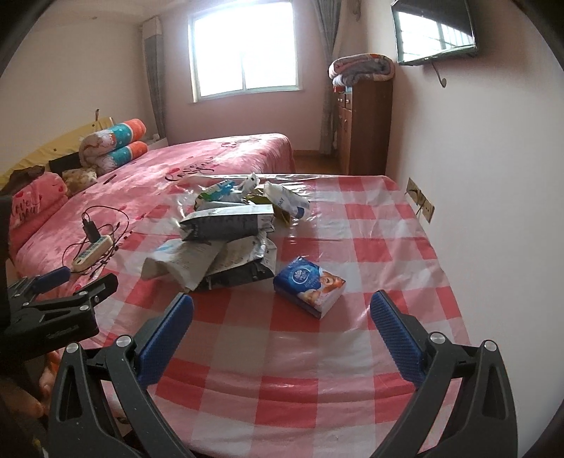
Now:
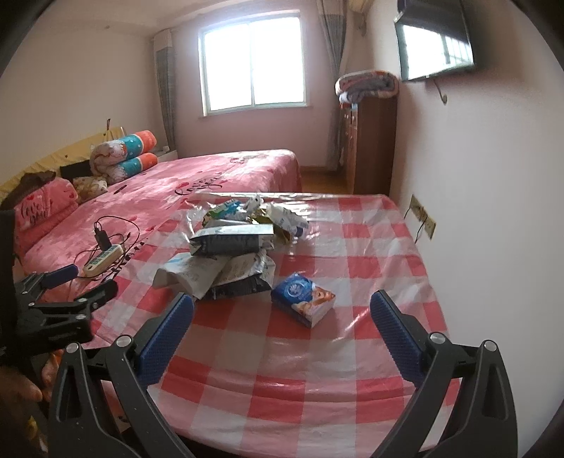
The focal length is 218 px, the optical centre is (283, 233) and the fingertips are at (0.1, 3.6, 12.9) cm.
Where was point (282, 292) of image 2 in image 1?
[286, 279]
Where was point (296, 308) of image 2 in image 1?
[303, 296]
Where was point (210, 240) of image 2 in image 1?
[203, 222]
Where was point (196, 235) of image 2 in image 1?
[187, 218]
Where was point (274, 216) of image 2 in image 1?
[272, 196]
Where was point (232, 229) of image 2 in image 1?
[227, 210]
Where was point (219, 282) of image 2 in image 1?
[215, 270]
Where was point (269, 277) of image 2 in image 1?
[270, 262]
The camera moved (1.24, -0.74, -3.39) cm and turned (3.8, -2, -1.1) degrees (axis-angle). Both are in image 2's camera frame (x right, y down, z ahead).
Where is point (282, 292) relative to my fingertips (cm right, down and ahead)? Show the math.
In image 1: (286, 279)
Lens distortion: small
With the camera's turn undone = (286, 279) rotated by (-3.8, 2, 1.1) degrees = (293, 295)
Parallax in x = 293 - 282 = 11 px
Pixels from centre = 293 - 283 = 10 px
Depth = (focal length * move right - pixels from centre * move ahead) / parallax = (218 * 1.24 - 10 * (-3.39)) / 11 = (270.32 - (-33.9)) / 11 = 304.22 / 11 = 27.7 cm
Right of the camera: about -0.2 cm
Down from the camera: about 7.6 cm
From the fingertips = (right, down, depth) - fingertips = (-0.2, 7.6, 27.7) - (0.1, 3.6, 12.9) = (-0.3, 4.0, 14.8) cm
Would closing now pinch that exact spot? no
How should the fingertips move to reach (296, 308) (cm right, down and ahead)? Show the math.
In image 1: (303, 296)
Lens distortion: small
With the camera's turn undone = (303, 296) rotated by (-3.8, 2, 1.1) degrees = (310, 313)
Parallax in x = 310 - 296 = 14 px
Pixels from centre = 310 - 283 = 27 px
Depth = (focal length * move right - pixels from centre * move ahead) / parallax = (218 * 1.24 - 27 * (-3.39)) / 14 = (270.32 - (-91.53)) / 14 = 361.85 / 14 = 25.8 cm
Right of the camera: about 1.6 cm
Down from the camera: about 9.2 cm
From the fingertips = (right, down, depth) - fingertips = (1.6, 9.2, 25.8) - (0.1, 3.6, 12.9) = (1.5, 5.6, 12.9) cm
Would closing now pinch that exact spot? no
